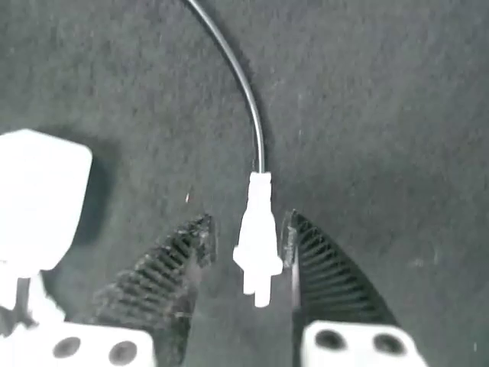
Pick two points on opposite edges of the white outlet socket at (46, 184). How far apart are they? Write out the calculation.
Physical size ≈ 5.2 cm
Endpoints: (46, 134), (46, 270)
Size in pixels = 270 − 134 = 136 px
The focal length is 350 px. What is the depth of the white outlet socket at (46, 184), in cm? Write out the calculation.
Distance = focal length × physical size ÷ size in pixels = 350 × 5.2 ÷ 136 = 13.4 cm
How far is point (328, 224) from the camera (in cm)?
14.6
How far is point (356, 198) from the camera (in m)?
0.143
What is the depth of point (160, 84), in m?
0.130
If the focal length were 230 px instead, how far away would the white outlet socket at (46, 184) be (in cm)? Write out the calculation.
Distance = focal length × physical size ÷ size in pixels = 230 × 5.2 ÷ 136 = 8.8 cm
